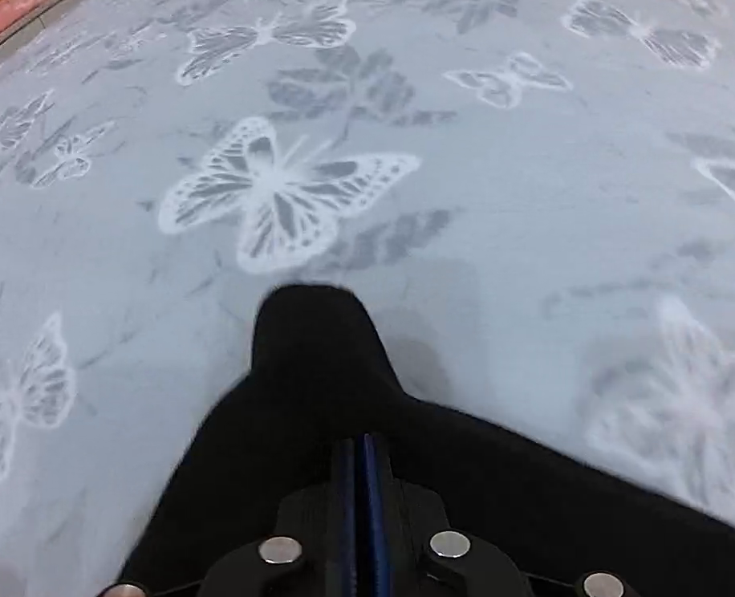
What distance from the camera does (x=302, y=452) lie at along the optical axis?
0.12 meters

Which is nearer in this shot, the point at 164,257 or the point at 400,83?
the point at 164,257

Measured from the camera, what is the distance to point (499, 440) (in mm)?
125

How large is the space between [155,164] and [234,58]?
0.422ft

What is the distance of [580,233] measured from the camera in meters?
0.18

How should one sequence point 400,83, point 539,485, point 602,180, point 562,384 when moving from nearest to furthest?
point 539,485
point 562,384
point 602,180
point 400,83

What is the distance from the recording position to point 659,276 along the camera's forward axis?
15.9cm

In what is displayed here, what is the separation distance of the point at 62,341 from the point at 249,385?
0.325 feet

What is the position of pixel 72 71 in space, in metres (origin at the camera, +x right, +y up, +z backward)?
(-0.295, 0.237, -0.404)

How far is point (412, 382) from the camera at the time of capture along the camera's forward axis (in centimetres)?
14.9

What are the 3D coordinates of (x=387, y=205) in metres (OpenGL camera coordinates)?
(0.008, 0.038, -0.199)

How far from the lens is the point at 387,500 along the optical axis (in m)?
0.09

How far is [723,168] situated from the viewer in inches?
7.55

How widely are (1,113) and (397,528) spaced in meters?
0.55

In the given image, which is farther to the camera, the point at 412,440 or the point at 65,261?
the point at 65,261

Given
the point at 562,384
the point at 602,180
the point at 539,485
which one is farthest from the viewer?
the point at 602,180

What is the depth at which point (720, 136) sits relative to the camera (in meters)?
0.21

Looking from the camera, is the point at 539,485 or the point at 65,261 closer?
the point at 539,485

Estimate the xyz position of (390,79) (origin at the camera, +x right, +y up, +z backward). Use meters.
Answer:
(0.014, 0.125, -0.266)

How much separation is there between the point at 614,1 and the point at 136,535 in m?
0.48

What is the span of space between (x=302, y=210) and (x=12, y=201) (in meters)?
0.21

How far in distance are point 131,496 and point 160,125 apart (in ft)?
0.75

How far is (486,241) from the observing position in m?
0.18
